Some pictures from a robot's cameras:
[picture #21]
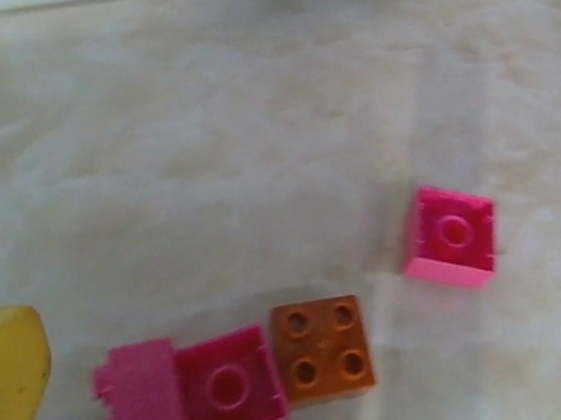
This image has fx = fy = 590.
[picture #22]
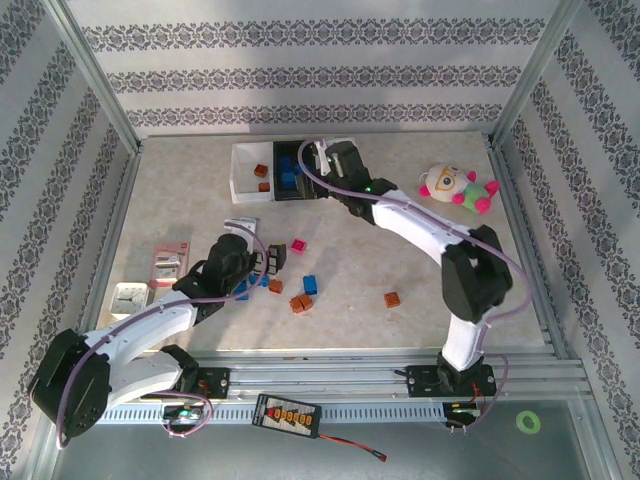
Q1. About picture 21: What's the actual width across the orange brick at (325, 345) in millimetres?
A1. 32 millimeters

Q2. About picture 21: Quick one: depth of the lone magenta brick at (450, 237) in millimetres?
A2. 231 millimeters

